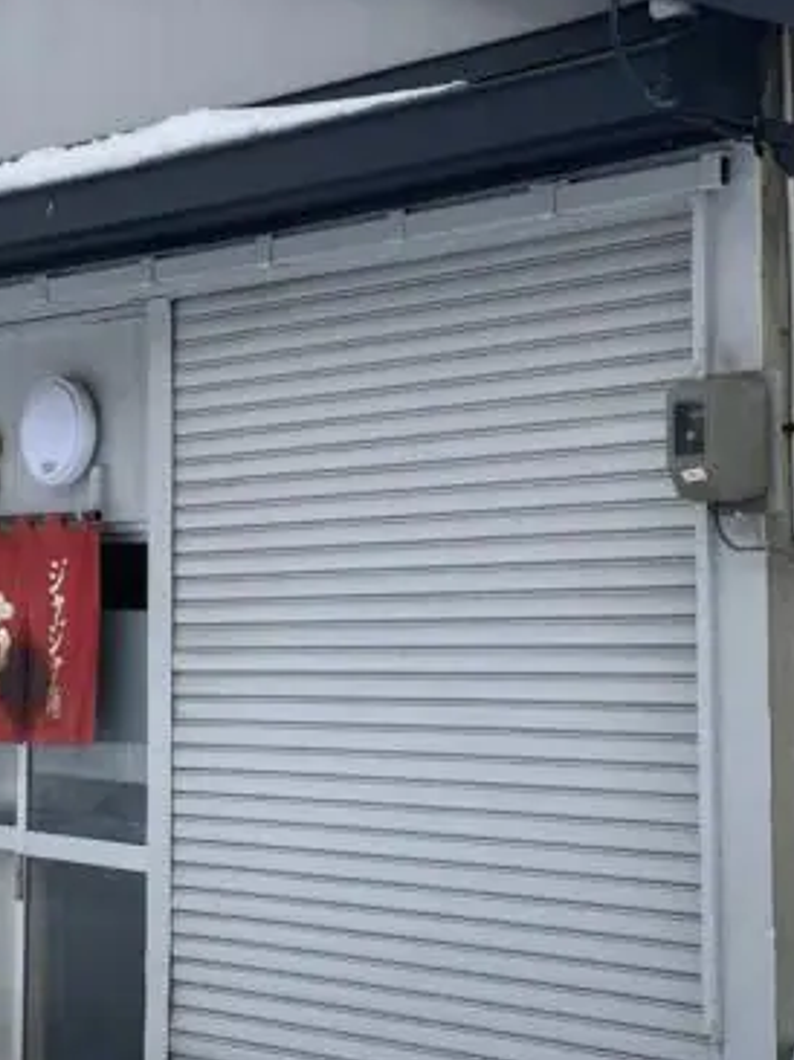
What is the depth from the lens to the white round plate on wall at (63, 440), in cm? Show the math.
Opposite edges: (58, 375), (57, 491)
Physical span across the view ≈ 40.5 cm
Apparent span = √((58 − 57)² + (491 − 375)²) = 116 px
Focal length ≈ 2150 px
Depth = focal length × physical span ÷ apparent span = 2150 × 40.5 ÷ 116 = 750.6 cm
